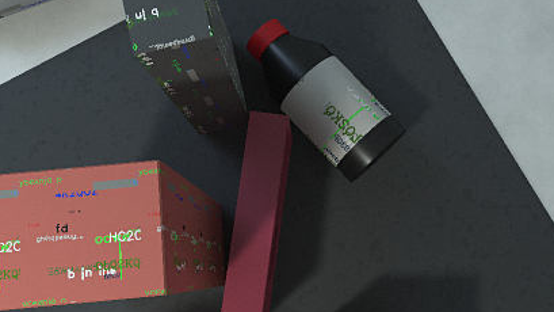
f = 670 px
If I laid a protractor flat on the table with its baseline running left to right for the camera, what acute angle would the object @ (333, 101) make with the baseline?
48°.
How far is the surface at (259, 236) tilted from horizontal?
0°.
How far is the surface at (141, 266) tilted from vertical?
90°.
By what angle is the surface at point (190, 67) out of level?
90°.
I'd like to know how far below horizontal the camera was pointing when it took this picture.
80°.
